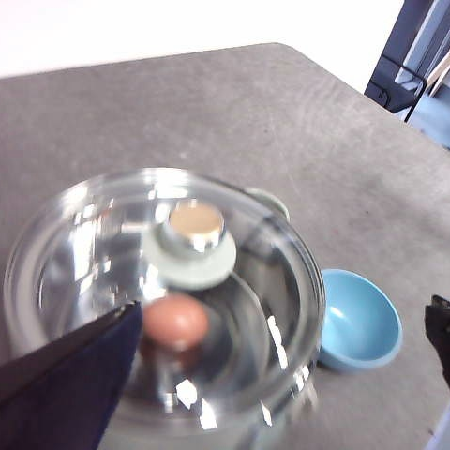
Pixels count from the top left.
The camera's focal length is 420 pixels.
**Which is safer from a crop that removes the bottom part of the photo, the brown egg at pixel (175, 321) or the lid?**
The lid.

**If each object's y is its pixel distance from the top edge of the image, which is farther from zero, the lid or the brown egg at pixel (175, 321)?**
The brown egg.

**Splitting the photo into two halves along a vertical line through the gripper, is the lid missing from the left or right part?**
Right.

